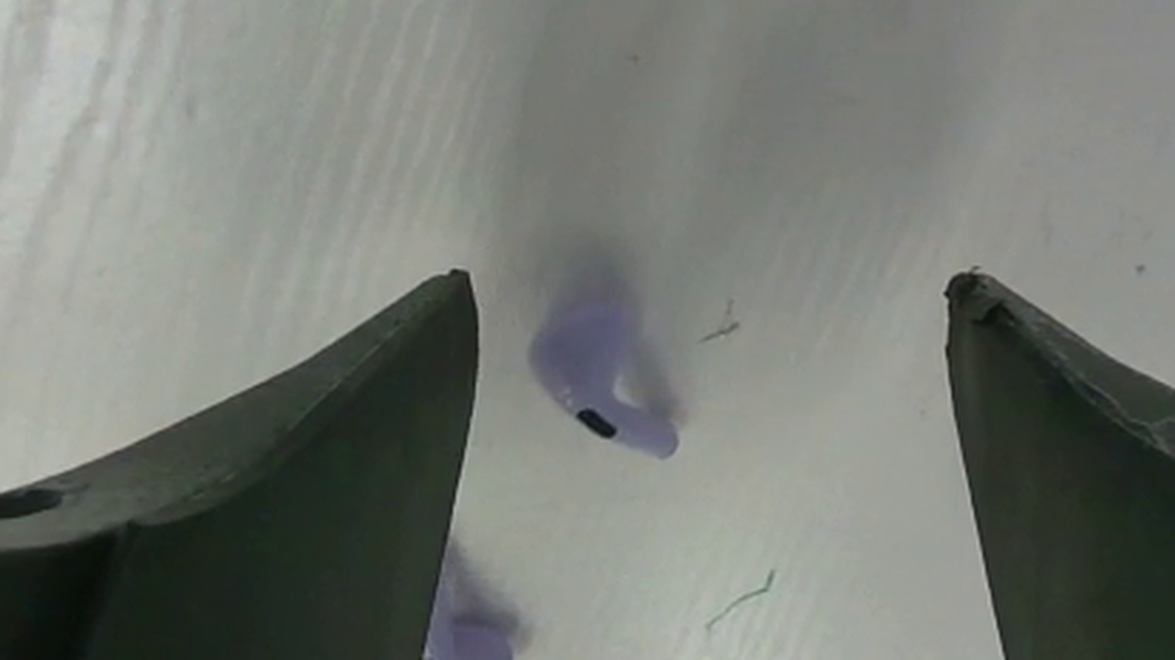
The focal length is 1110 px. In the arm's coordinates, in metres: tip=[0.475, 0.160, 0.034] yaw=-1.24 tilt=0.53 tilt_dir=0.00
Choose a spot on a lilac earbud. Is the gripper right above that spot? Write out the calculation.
Lilac earbud: pixel (584, 349)
Where the gripper would land: (685, 229)
Offset right in the image: about -0.016 m
Offset up in the image: about -0.020 m
Image right, in the arm's axes = (cos(yaw), sin(yaw)) = (cos(-1.24), sin(-1.24)) = (0.325, -0.946)
Image up, in the arm's axes = (-sin(yaw), cos(yaw)) = (0.946, 0.325)
Move = offset right * image right + offset up * image up = -0.016 * (0.325, -0.946) + (-0.020) * (0.946, 0.325) = (-0.024, 0.009) m
Target = tip + move = (0.475, 0.160) + (-0.024, 0.009) = (0.451, 0.169) m
Length of the move = sqrt((-0.024)^2 + 0.009^2) = 0.026 m
Lined up (within 0.02 m)? 0.026 >= 0.02, so no
